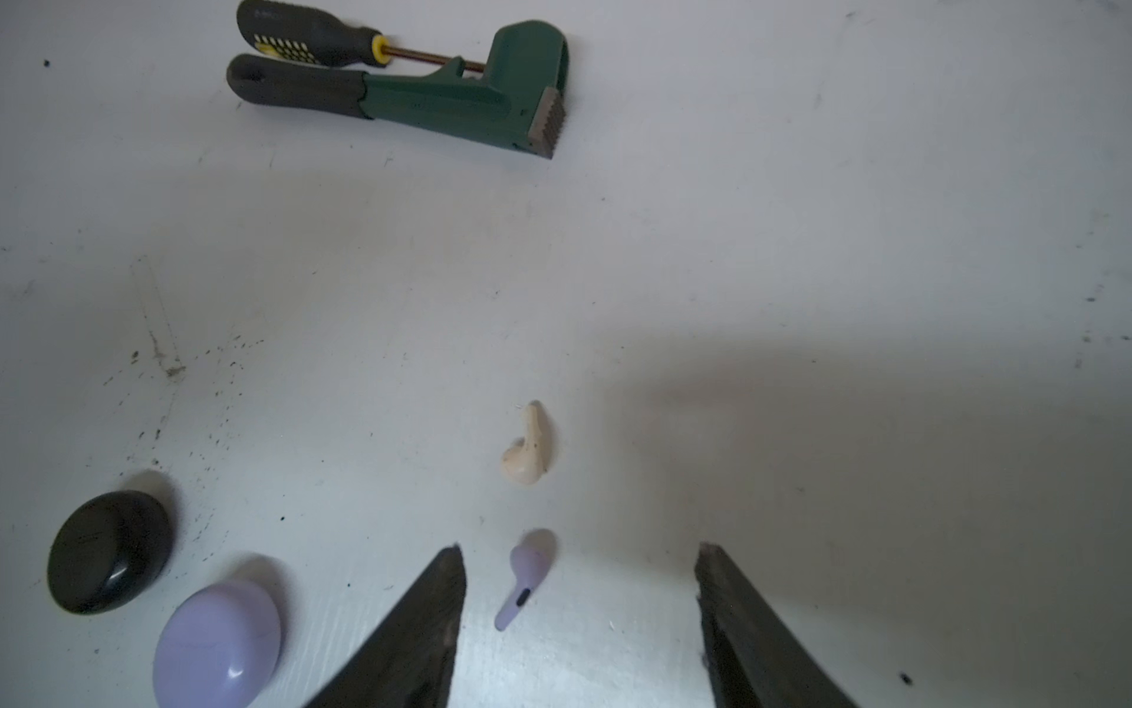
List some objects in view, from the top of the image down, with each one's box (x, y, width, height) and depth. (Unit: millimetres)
black yellow screwdriver: [237, 0, 248, 73]; 236 mm
beige clay piece: [502, 402, 44, 84]; 176 mm
small purple spoon: [494, 544, 55, 87]; 165 mm
purple round object: [153, 580, 128, 128]; 159 mm

